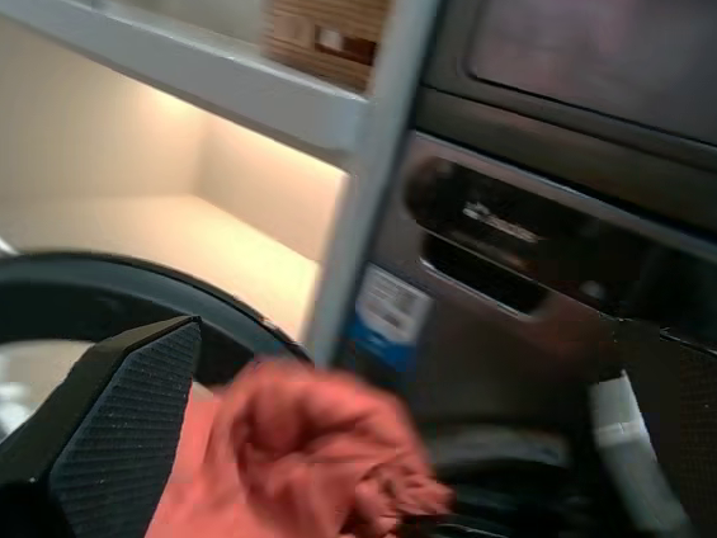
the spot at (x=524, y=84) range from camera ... 31.5 cm
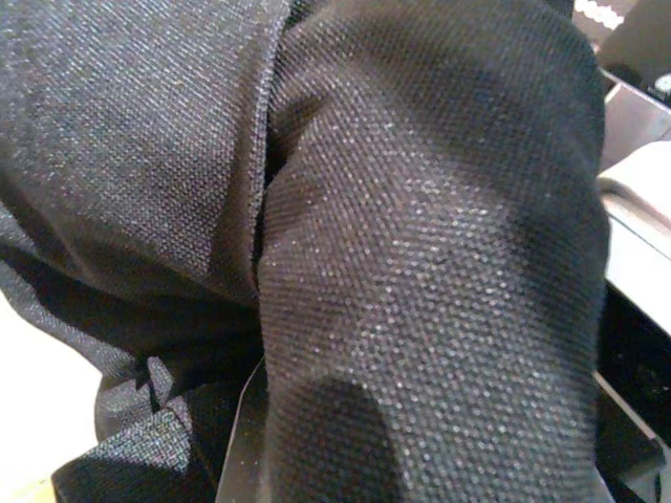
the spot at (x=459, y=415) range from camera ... 6.0 cm
